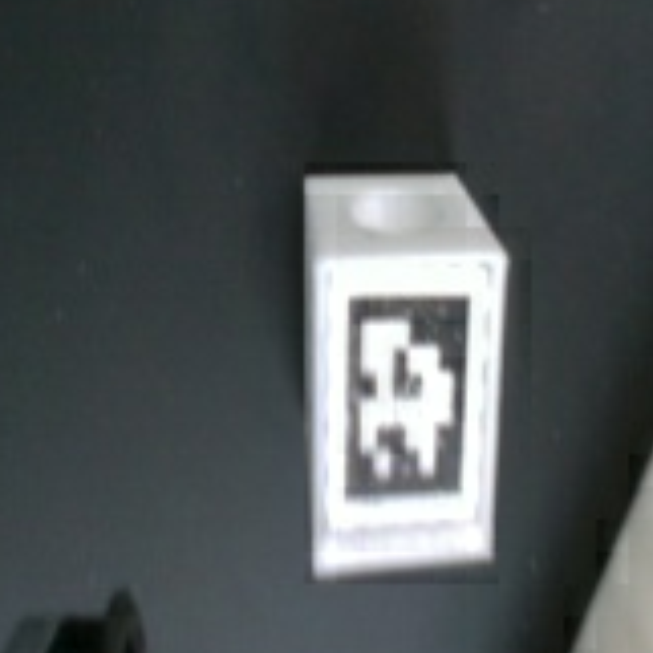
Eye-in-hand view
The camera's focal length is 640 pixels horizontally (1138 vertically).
> What distance is there between pixel <143, 533> and pixel <273, 87>? Answer in centimeters. Leave out the unit.
5.9
> Less than 6 cm between the lens and pixel <79, 160>?
No.
> How much distance separates the camera from pixel <127, 533>? Answer in centimeters. Leave out the unit.
13.7
> Tell me the distance from the viewpoint to pixel <525, 2>. Answer in centimeters. Leave out the unit.
12.2
> Which is closer to where the photo was taken from, pixel <285, 606> or pixel <415, 375>?
pixel <415, 375>
